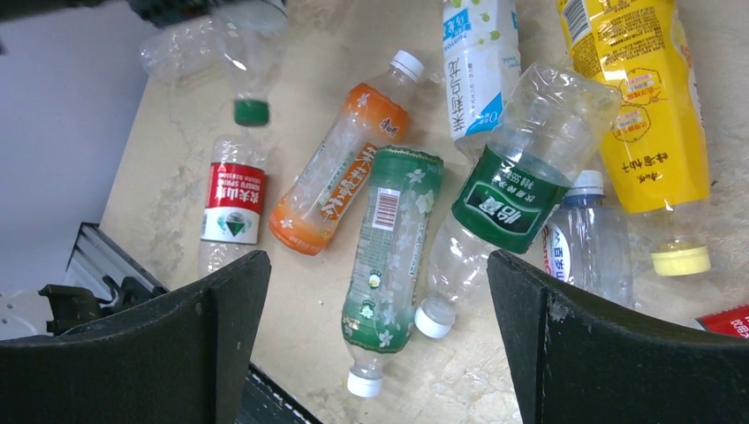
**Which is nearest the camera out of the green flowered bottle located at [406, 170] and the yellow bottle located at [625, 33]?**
The yellow bottle

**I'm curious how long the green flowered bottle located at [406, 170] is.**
215 mm

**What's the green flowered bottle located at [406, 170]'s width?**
55 mm

